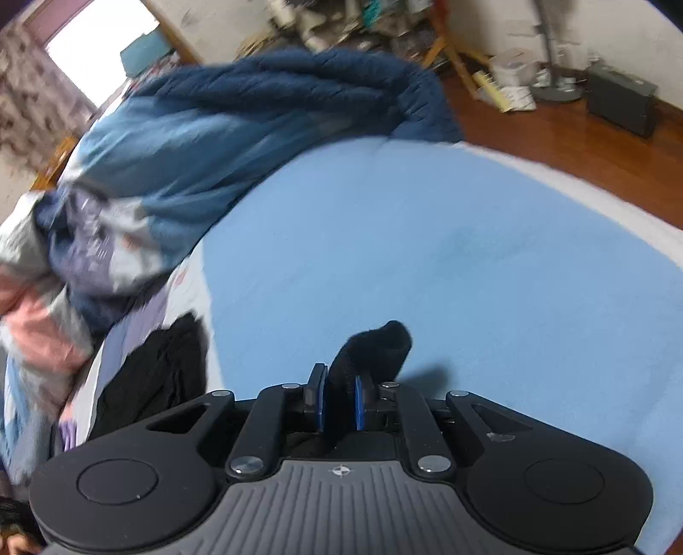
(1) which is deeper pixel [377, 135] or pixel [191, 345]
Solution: Pixel [377, 135]
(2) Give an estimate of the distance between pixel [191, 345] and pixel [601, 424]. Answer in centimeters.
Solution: ~40cm
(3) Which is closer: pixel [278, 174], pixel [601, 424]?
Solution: Pixel [601, 424]
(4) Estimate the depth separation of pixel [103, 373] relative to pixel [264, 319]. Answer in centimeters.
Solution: ~18cm
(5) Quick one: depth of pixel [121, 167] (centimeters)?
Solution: ~39cm
